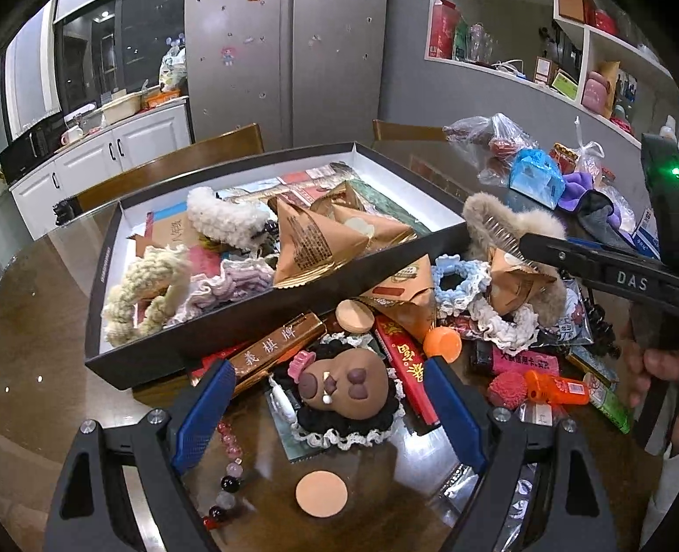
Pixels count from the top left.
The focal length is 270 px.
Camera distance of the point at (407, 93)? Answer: approx. 1.038 metres
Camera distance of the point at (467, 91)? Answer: approx. 0.777 metres
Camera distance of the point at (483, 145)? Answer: approx. 0.616 metres
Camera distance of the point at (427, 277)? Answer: approx. 0.148 metres
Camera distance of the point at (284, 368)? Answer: approx. 0.134 metres
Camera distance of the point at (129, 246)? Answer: approx. 0.216 metres
